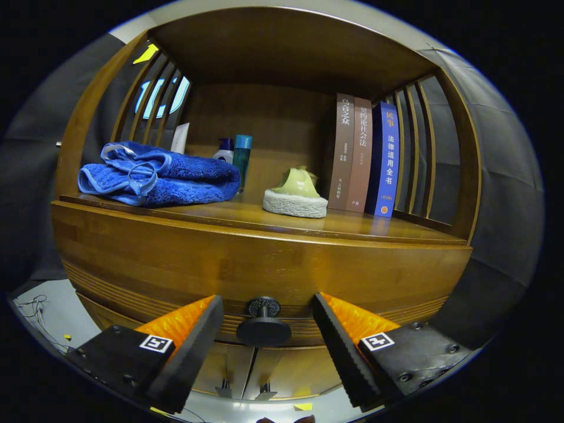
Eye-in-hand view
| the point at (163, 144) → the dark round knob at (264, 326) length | 0.454 metres |
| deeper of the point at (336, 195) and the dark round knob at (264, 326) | the point at (336, 195) |
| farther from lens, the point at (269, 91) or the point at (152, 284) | the point at (269, 91) |
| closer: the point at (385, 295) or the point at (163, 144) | the point at (385, 295) |
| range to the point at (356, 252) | 0.136 metres |
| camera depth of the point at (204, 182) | 0.215 metres |
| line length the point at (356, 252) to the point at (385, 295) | 0.069 metres |
